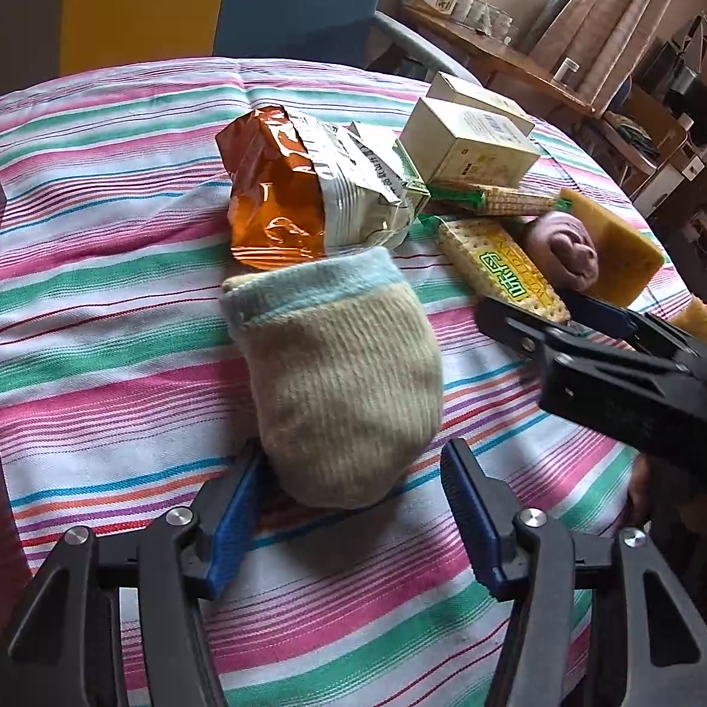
Give your best guess for how wide the cream sock is.
A. 2.3 inches
B. 4.6 inches
C. 6.6 inches
D. 3.2 inches
A. 2.3 inches
Of the white box at pixel <454, 90> and the cream sock, which lies nearer to the camera?
A. the cream sock
B. the white box
A. the cream sock
